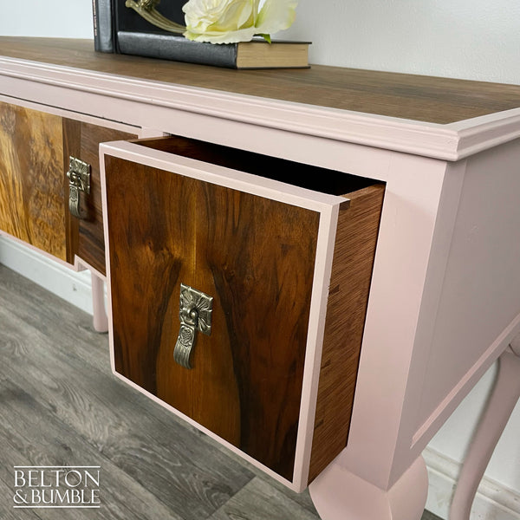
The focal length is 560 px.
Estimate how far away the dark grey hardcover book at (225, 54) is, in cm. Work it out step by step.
Endpoints: (117, 47), (307, 55)
Real size ≈ 24.7 cm
Apparent size = √((307 − 117)² + (55 − 47)²) = 190 px
Depth = focal length × real size / apparent size = 560 × 24.7 / 190 = 72.8 cm
